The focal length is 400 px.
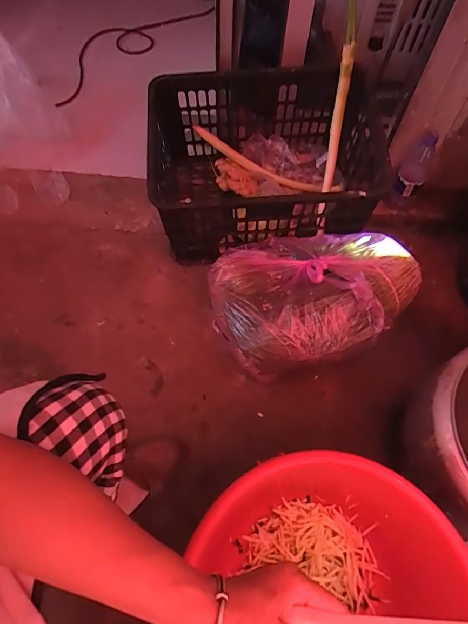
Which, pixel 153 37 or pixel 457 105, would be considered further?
pixel 153 37

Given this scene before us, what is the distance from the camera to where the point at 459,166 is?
37.44 inches

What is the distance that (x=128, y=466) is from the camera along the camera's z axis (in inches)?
29.36

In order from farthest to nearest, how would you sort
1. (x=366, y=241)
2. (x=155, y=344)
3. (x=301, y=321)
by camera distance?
(x=155, y=344) > (x=366, y=241) > (x=301, y=321)

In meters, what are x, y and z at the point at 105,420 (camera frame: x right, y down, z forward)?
(-0.122, 0.103, 0.379)

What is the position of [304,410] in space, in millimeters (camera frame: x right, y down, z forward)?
(155, 215, 876)

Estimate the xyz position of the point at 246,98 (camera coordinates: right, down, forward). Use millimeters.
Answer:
(29, -486, 910)

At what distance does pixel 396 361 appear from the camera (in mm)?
987

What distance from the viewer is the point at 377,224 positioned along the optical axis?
1.004 meters

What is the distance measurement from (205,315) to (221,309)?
5.04 inches

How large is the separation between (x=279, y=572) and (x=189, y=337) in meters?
0.623

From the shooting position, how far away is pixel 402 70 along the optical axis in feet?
3.650

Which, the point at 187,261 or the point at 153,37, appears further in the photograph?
the point at 153,37

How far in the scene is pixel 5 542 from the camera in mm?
278

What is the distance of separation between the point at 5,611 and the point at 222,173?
0.921 m

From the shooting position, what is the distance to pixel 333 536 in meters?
0.729

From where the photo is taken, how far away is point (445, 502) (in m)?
0.625

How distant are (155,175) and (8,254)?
0.458 meters

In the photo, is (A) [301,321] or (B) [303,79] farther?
(B) [303,79]

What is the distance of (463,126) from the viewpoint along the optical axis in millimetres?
866

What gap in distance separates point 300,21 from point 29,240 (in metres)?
0.780

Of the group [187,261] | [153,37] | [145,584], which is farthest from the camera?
[153,37]

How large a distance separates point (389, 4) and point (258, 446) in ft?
3.598
